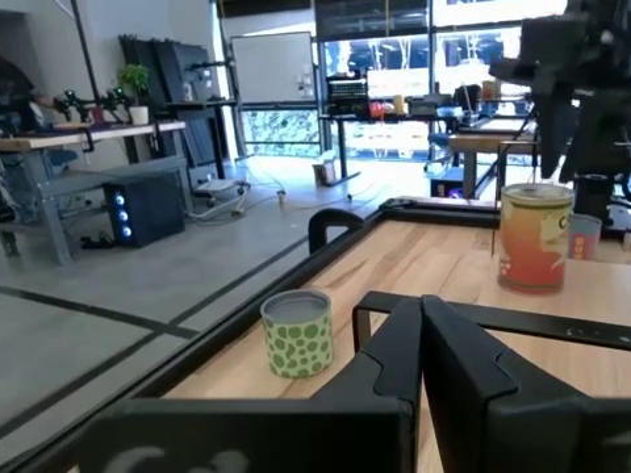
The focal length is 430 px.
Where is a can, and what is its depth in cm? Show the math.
Pixel: (537, 205)
Opposite edges: (499, 237), (568, 240)
Apparent span = √((568 − 499)² + (240 − 237)²) = 69 px
Real span ≈ 6.6 cm
Distance from the camera = focal length × real span ÷ apparent span = 430 × 6.6 ÷ 69 = 41.1 cm
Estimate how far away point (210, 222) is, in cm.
342.6
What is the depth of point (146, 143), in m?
3.501
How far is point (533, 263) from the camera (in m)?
0.425
